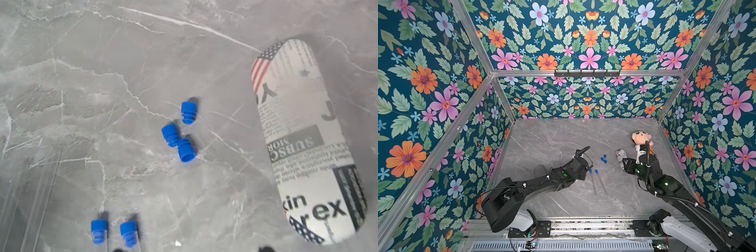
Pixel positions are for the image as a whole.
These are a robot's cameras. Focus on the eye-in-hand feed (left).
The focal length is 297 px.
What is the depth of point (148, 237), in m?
0.287
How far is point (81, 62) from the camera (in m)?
0.427
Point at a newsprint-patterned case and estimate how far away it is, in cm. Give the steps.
Location: (310, 139)
Edges: (269, 156), (341, 130)
Apparent span = sqrt((341 - 269)^2 + (156 - 130)^2) = 77 px
Physical span ≈ 5.6 cm
Depth = focal length * physical span / apparent span = 297 * 5.6 / 77 = 21.6 cm
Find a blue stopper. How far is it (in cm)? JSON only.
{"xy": [99, 231], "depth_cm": 29.8}
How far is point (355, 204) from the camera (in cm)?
20.1
